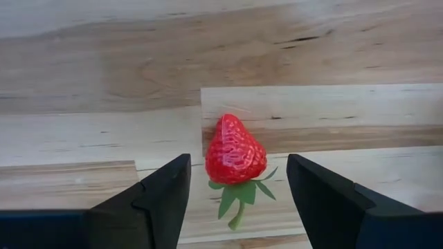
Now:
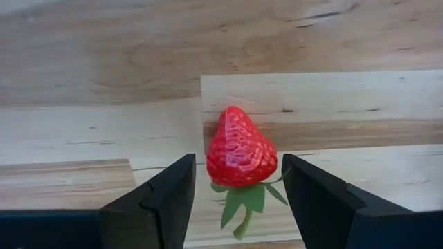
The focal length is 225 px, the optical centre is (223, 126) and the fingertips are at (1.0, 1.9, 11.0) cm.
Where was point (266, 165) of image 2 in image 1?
[257, 165]
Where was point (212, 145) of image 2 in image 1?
[210, 147]
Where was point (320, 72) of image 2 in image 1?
[303, 86]
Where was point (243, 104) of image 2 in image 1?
[238, 112]
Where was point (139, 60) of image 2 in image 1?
[147, 74]
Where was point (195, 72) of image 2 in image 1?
[196, 85]
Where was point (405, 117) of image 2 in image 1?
[376, 124]
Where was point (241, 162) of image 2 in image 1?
[235, 162]
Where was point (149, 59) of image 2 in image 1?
[156, 74]
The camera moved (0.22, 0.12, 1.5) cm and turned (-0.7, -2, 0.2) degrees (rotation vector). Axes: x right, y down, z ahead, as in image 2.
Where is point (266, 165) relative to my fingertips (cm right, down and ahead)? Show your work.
Match in image 1: (257, 165)
Lens distortion: small
Without the rotation = (257, 165) rotated by (0.7, 2, -0.2) degrees = (265, 162)
Disparity in y = 162 - 165 = -3 px, too small to triangulate
Estimated depth ~ 9.2 cm
Right of the camera = (x - centre x) * depth / focal length = (266 - 223) * 9.2 / 225 = 1.8 cm
Down from the camera = (y - centre y) * depth / focal length = (165 - 126) * 9.2 / 225 = 1.6 cm
From the fingertips = (right, down, depth) - fingertips = (1.8, 1.6, 9.2) - (1.0, 1.9, 11.0) = (0.8, -0.3, -1.8) cm
Between the fingers? yes
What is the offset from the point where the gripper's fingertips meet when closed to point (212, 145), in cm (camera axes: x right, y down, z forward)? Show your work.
Match in image 1: (210, 147)
Lens distortion: small
Without the rotation = (210, 147) rotated by (0.7, 2, -0.2) degrees = (218, 144)
Disparity in x = 218 - 212 = 6 px, too small to triangulate
Estimated depth ~ 9.7 cm
Right of the camera = (x - centre x) * depth / focal length = (212 - 223) * 9.7 / 225 = -0.5 cm
Down from the camera = (y - centre y) * depth / focal length = (145 - 126) * 9.7 / 225 = 0.8 cm
From the fingertips = (right, down, depth) - fingertips = (-0.5, 0.8, 9.7) - (1.0, 1.9, 11.0) = (-1.5, -1.1, -1.3) cm
Between the fingers? maybe
